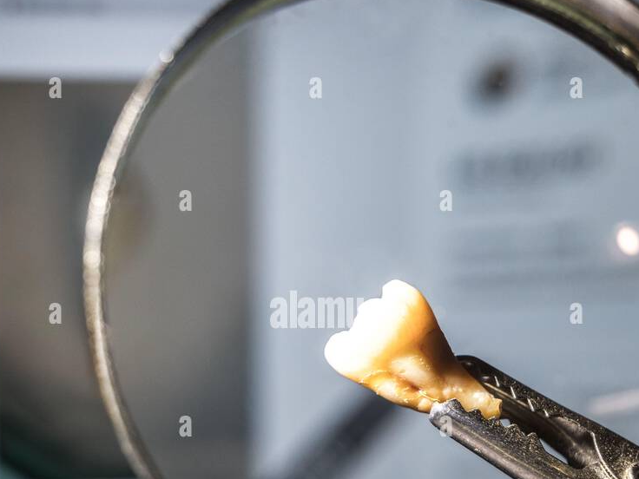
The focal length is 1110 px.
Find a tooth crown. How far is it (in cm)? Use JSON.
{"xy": [406, 355], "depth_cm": 9.6}
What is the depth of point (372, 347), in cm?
9.7
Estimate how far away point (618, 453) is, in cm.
9.6
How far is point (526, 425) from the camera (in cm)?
9.8
